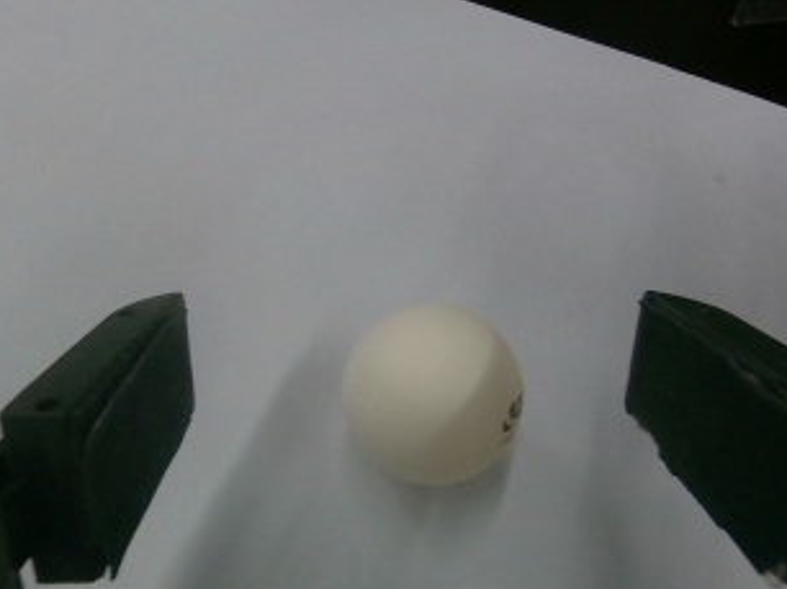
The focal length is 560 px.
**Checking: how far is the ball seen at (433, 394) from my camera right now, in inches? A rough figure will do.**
4 in.

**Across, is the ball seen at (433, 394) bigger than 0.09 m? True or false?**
False.

